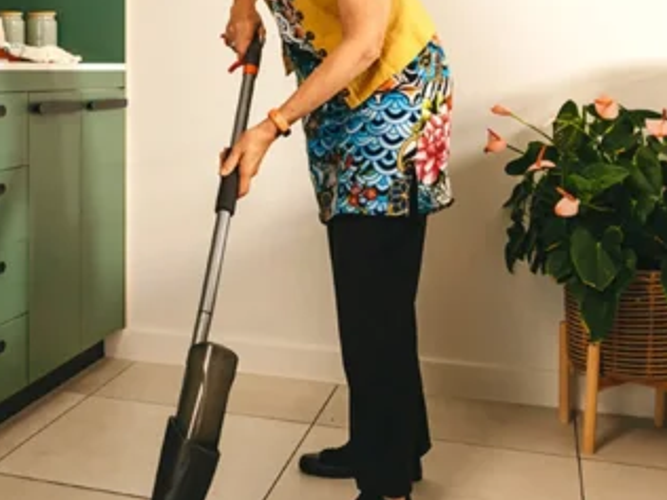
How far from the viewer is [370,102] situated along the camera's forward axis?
2.11m

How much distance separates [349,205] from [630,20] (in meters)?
1.25

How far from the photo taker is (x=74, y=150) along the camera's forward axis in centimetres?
304

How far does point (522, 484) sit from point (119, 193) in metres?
1.43

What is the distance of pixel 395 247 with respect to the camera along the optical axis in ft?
7.10

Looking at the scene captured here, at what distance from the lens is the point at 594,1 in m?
3.06

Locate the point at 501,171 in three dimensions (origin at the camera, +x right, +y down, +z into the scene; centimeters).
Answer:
(43, -21, 318)

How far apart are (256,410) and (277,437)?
0.75 feet

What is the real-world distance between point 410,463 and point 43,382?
4.04 feet

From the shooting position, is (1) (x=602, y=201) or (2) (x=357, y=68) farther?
(1) (x=602, y=201)

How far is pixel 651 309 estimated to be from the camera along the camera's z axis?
281 centimetres

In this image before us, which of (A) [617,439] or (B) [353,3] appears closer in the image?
(B) [353,3]

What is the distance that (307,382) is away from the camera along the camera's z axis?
11.0ft

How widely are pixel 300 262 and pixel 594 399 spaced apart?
0.90 m

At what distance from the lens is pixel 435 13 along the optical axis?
3.13 meters

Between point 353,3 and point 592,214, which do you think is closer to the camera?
point 353,3

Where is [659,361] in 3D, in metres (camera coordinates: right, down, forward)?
(0.73, 0.25, 2.84)

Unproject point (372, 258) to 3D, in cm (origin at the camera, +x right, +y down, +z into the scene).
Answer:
(6, 1, 215)

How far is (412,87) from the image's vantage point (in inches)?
84.2

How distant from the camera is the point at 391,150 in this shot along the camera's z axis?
83.3 inches

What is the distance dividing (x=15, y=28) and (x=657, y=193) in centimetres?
174
